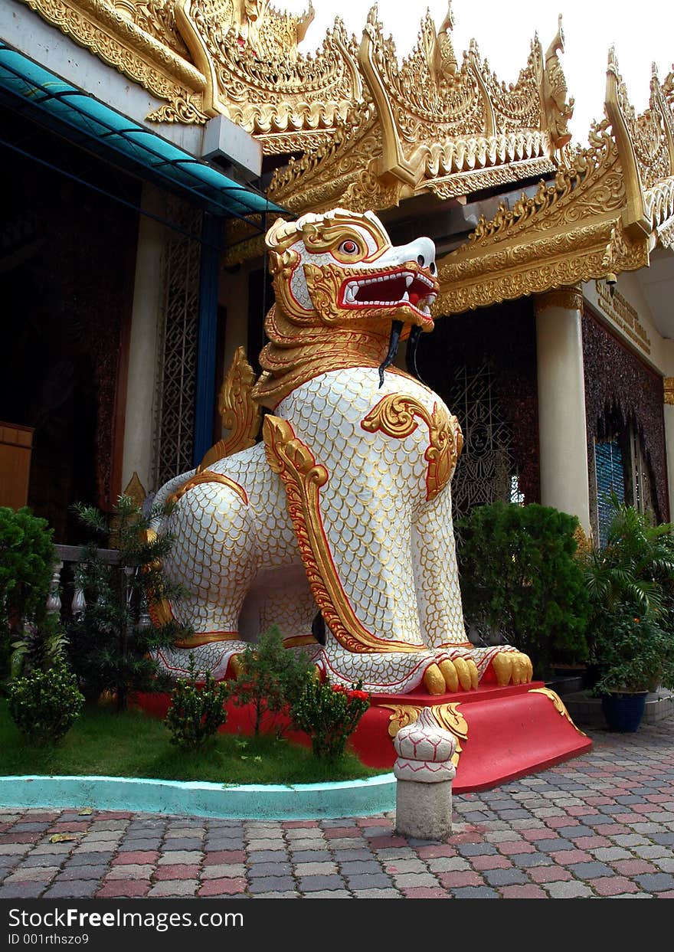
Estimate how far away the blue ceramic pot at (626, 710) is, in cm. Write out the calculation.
Opposite edges: (601, 705), (645, 705)
Real span ≈ 29.3 cm
Apparent span = 645 − 601 = 44 px
Focal length ≈ 810 px
Depth = focal length × real span / apparent span = 810 × 29.3 / 44 = 539.4 cm
